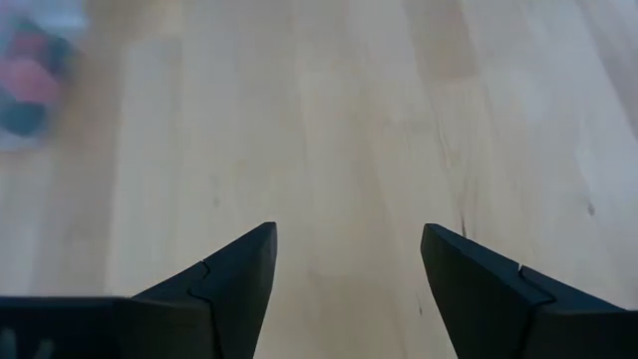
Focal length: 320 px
Estimate the true distance between the surface at column 410, row 217 and the surface at column 267, row 128. Measure in cm. Digits only.
12.3
Depth check: which is nearer the camera, the surface at column 410, row 217 or the surface at column 228, row 250?
surface at column 228, row 250
Figure out whether the surface at column 267, row 128 or the surface at column 343, row 268 is nearer the camera.
surface at column 343, row 268
How far does the surface at column 464, row 263 lie from the point of view of this shot, in cm? Digits only.
7.9
Tell me how far into the scene the surface at column 366, row 310 sits, measured from the camera. Measure in cm. Digits only.
20.1
Please tell me the depth of the surface at column 501, row 193 as seen from the camera. Measure in cm. Digits only.
22.1
